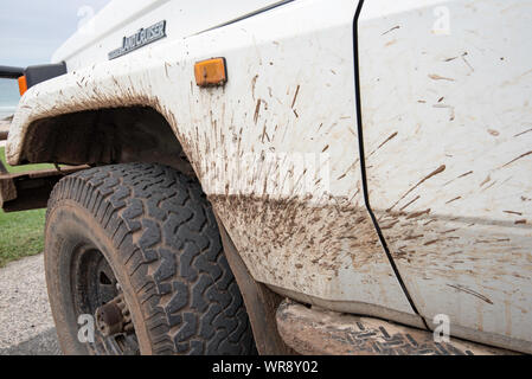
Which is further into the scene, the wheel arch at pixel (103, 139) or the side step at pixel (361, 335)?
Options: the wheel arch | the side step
the wheel arch
